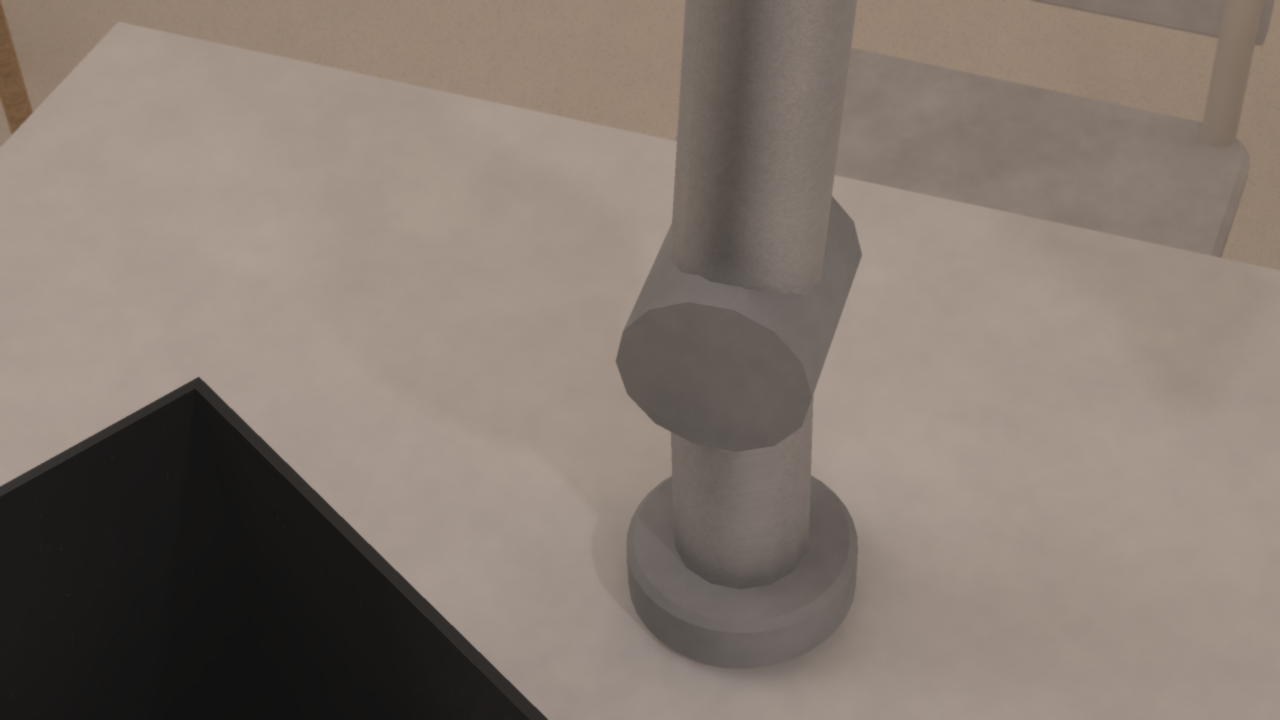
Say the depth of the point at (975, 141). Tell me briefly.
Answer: 173.0 cm.
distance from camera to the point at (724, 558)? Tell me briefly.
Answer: The point at (724, 558) sits about 102.6 cm away.
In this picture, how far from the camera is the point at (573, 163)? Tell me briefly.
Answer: It's roughly 133.2 cm from the lens.
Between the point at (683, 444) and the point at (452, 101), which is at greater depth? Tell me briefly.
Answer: The point at (452, 101) is the more distant one.
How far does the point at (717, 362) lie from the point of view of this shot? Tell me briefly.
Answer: The depth is 91.6 cm.
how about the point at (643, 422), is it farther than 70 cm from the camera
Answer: yes
